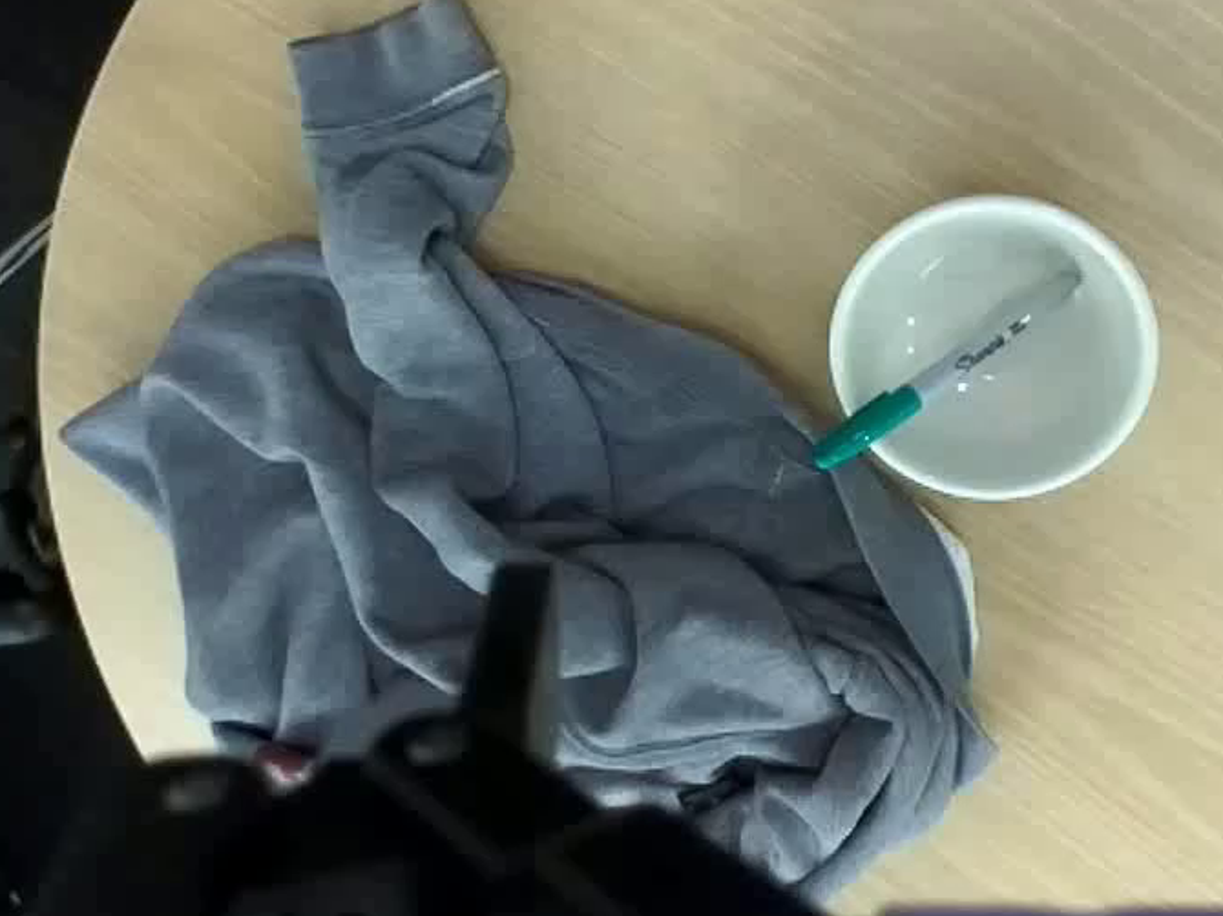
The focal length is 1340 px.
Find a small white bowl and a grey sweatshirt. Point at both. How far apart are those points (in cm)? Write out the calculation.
Small white bowl: pixel (995, 444), depth ≈ 59.5 cm
Grey sweatshirt: pixel (404, 420), depth ≈ 65.3 cm
Offset across the image ≈ 27.4 cm
Depth offset = 65.3 - 59.5 = 5.8 cm
Straight-line distance = sqrt(offset across the image^2 + depth offset^2) = sqrt(27.4^2 + 5.8^2) = 28.0 cm
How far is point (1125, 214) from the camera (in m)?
0.573
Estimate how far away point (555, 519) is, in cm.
66.7
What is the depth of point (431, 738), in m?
0.115
